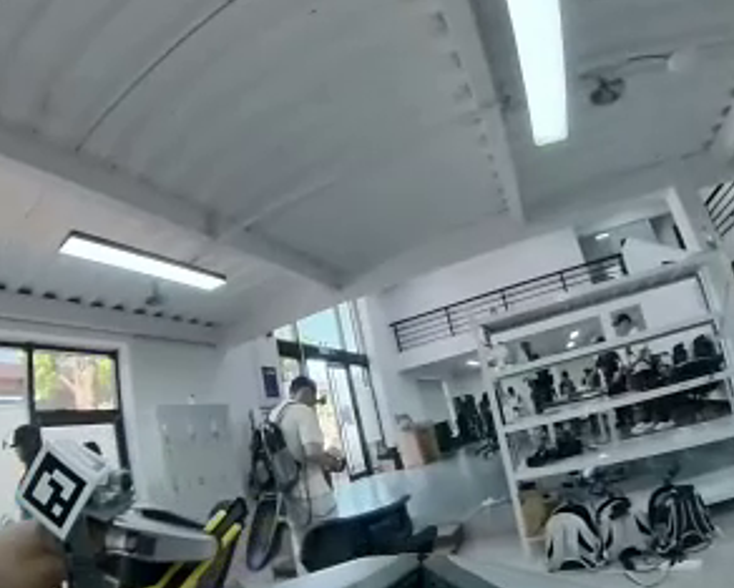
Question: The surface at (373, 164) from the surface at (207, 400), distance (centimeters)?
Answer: Around 339.1 cm, point to point.

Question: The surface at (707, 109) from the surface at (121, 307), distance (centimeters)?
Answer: Around 545.9 cm, point to point.

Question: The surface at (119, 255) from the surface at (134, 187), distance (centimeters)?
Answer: Around 40.5 cm, point to point.

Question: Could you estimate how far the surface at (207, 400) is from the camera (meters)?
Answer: I'd say 4.340 m.

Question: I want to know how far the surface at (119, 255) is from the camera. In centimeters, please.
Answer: 216.3 cm, roughly.

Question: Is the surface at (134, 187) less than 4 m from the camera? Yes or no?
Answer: Yes.

